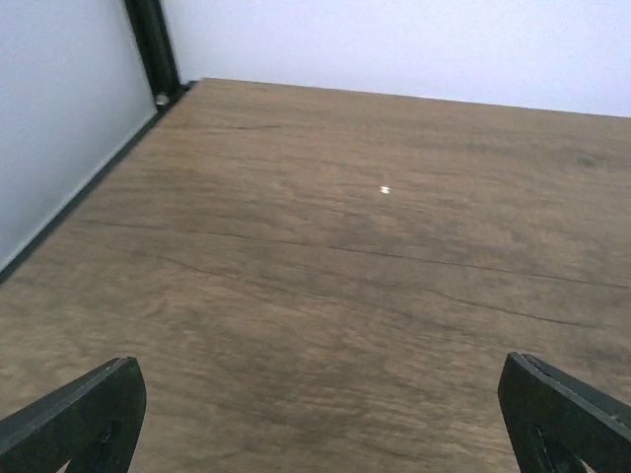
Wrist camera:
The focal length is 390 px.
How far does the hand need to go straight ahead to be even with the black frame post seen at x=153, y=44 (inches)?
About 15.2 in.

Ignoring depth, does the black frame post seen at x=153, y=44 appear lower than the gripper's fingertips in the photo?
No.

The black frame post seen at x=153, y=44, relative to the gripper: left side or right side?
Left.

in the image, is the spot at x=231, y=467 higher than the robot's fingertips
No.

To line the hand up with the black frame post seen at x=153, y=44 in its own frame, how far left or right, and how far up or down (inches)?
7.0 in left, then 3.5 in up.

